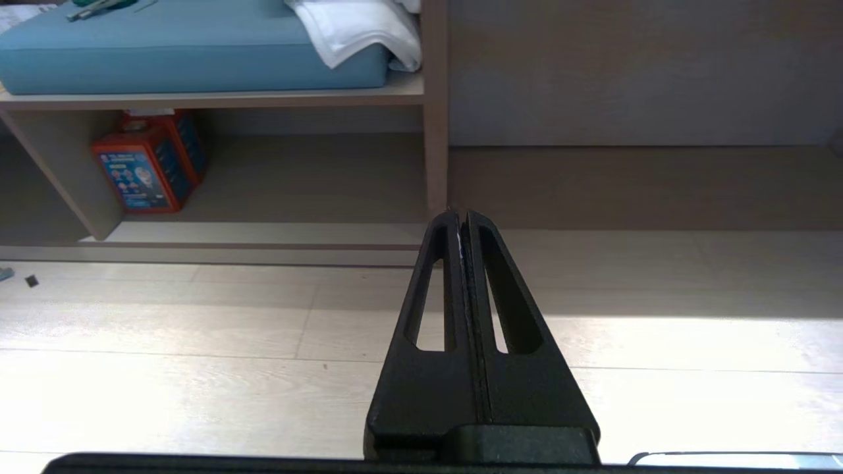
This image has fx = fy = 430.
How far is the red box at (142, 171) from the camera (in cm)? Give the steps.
Real span ~ 16.9 cm
Edges: (113, 189), (177, 152)
Span in pixels = sqrt((177 - 113)**2 + (189 - 152)**2) = 74 px
Depth = focal length * real span / span in pixels = 430 * 16.9 / 74 = 98.2 cm
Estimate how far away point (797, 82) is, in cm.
117.2
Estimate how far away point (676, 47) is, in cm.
112.9
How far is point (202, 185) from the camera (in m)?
1.145
